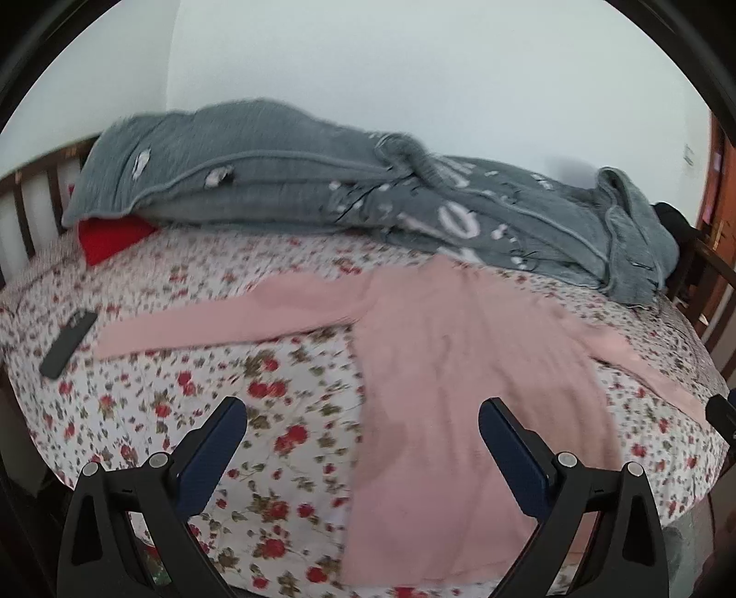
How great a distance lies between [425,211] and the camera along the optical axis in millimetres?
530

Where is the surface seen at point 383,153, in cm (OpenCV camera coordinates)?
(4.4, -37.0, 54.9)

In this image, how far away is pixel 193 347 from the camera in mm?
299

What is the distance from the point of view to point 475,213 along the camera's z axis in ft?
1.779

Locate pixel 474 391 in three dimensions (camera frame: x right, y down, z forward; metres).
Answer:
(0.123, 0.078, 0.290)

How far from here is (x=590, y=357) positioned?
35.0 centimetres

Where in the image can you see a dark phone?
(68, 344)

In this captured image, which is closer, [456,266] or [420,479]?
[420,479]

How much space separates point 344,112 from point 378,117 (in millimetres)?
105

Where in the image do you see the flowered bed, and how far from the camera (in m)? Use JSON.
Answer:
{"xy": [193, 396], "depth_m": 0.249}

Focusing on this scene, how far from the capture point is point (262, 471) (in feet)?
0.685

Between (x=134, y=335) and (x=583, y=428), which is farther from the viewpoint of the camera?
(x=134, y=335)

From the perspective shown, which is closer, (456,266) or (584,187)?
(456,266)

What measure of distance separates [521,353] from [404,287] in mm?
213

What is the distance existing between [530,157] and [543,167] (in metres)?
0.060

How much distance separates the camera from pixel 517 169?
696 millimetres

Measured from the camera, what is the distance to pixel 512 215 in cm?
53.0

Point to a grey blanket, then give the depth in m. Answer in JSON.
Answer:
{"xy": [322, 193], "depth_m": 0.525}

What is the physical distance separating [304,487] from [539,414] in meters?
0.249

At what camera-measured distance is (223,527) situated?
0.571 ft

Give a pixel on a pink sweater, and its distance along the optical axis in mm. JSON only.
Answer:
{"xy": [442, 368], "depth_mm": 316}
